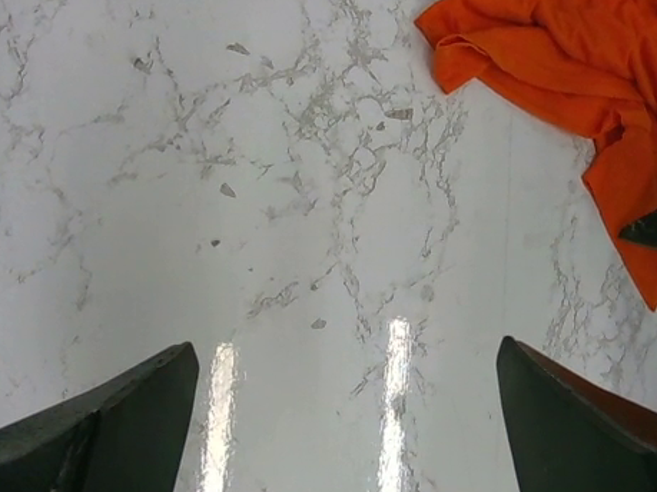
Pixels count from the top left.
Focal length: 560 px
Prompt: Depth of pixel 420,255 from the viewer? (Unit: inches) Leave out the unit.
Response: 16.4

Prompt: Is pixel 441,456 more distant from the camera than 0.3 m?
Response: yes

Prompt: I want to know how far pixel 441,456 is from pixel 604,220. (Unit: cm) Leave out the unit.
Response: 27.8

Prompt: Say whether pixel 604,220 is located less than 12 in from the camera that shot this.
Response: no

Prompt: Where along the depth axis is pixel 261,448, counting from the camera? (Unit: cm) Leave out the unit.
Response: 34.5

